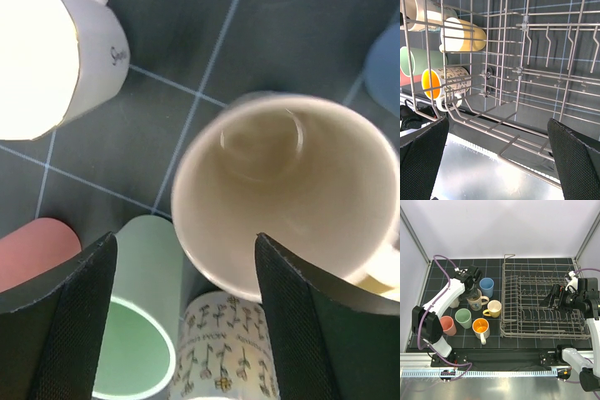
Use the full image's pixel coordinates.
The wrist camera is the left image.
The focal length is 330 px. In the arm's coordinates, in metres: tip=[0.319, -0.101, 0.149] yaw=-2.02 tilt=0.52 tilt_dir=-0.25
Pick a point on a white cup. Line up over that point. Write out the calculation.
White cup: pixel (0, 58)
Spot straight below the gripper: (185, 241)
Offset right in the image ≈ -0.087 m
Offset up in the image ≈ 0.078 m
Image right, in the arm's axes = (cos(yaw), sin(yaw)) = (cos(-2.02), sin(-2.02)) = (-0.434, -0.901)
Image up, in the arm's axes = (-sin(yaw), cos(yaw)) = (0.901, -0.434)
Move = offset right × image right + offset up × image up = -0.087 × (-0.434, -0.901) + 0.078 × (0.901, -0.434) = (0.108, 0.045) m
New position = tip + move = (0.319, -0.101) + (0.108, 0.045) = (0.427, -0.056) m
Length of the move = √(0.108² + 0.045²) = 0.117 m
Lined up already (within 0.02 m)? 0.117 ≥ 0.02, so no
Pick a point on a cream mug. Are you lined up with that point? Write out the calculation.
Cream mug: pixel (292, 183)
Spot straight below the gripper: (185, 241)
Offset right in the image ≈ 0.066 m
Offset up in the image ≈ -0.003 m
Image right, in the arm's axes = (cos(yaw), sin(yaw)) = (cos(-2.02), sin(-2.02)) = (-0.434, -0.901)
Image up, in the arm's axes = (-sin(yaw), cos(yaw)) = (0.901, -0.434)
Move = offset right × image right + offset up × image up = 0.066 × (-0.434, -0.901) + (-0.003) × (0.901, -0.434) = (-0.031, -0.058) m
New position = tip + move = (0.319, -0.101) + (-0.031, -0.058) = (0.288, -0.159) m
Length of the move = √((-0.031)² + (-0.058)²) = 0.066 m
Lined up (within 0.02 m)? 0.066 ≥ 0.02, so no
